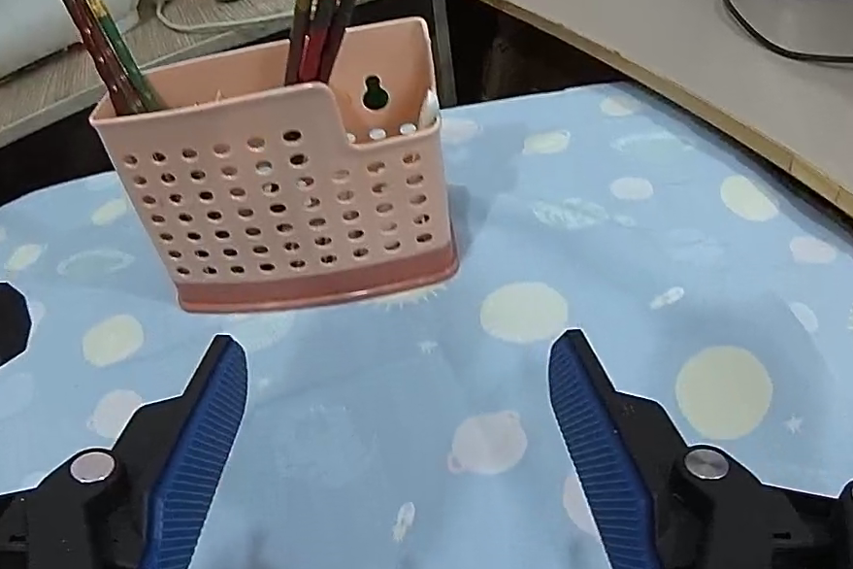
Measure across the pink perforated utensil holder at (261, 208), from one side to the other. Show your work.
Real span ≈ 15.5 cm
Opposite edges: (254, 47), (298, 305)
Span in the image = √((298 − 254)² + (305 − 47)²) = 262 px
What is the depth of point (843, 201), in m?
0.320
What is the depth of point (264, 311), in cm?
36.2
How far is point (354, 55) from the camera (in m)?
0.334
